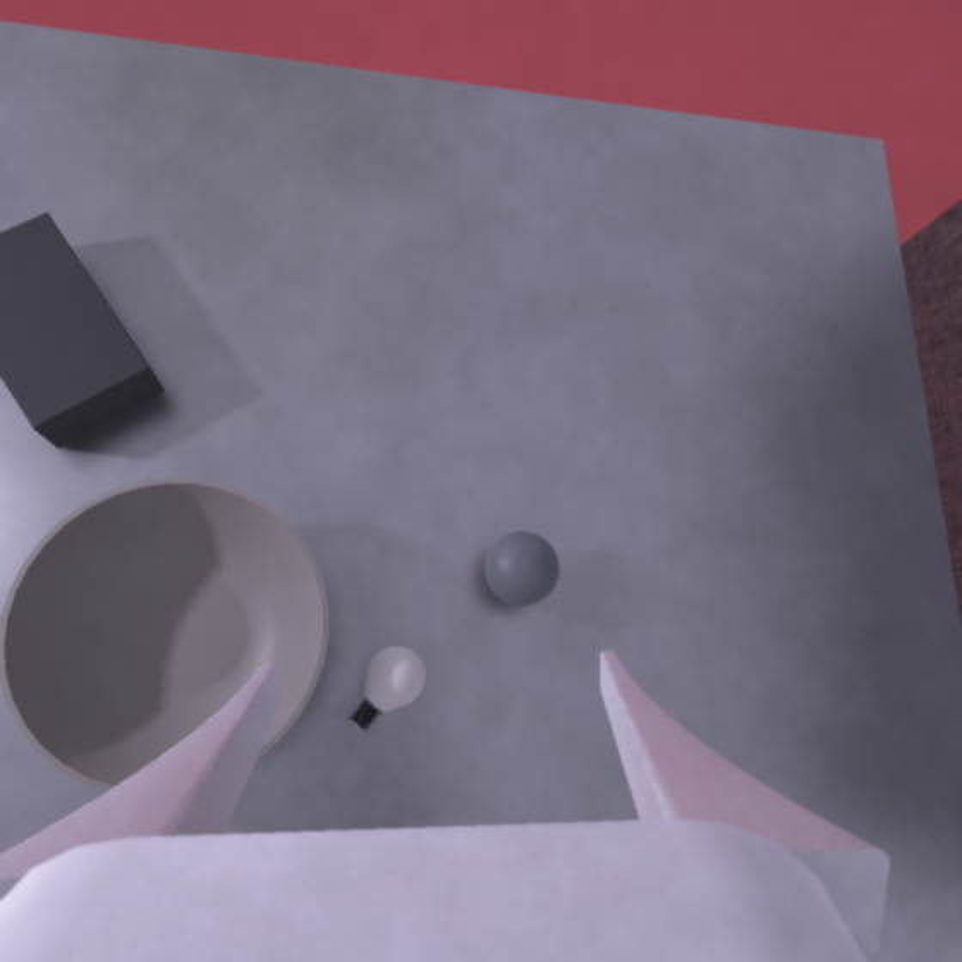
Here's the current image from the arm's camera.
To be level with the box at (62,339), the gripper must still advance 26.7 centimeters.
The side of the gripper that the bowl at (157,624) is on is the left.
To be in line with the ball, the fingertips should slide 3.4 centimeters right.
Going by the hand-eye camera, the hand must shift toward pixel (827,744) down.
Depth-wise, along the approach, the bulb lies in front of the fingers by 21.0 centimeters.
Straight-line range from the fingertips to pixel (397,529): 28.9 centimeters.
